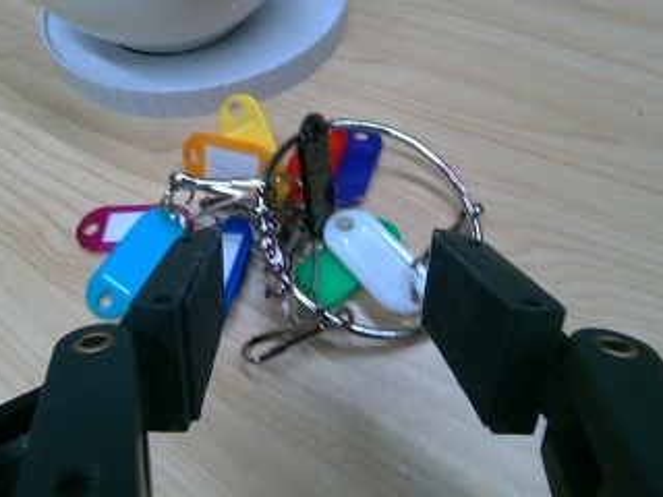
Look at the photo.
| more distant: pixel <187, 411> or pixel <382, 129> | pixel <382, 129> |
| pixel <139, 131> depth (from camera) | 206 mm |
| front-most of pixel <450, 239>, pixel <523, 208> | pixel <450, 239> |
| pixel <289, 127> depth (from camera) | 209 mm |
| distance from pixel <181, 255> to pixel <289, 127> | 136 mm |
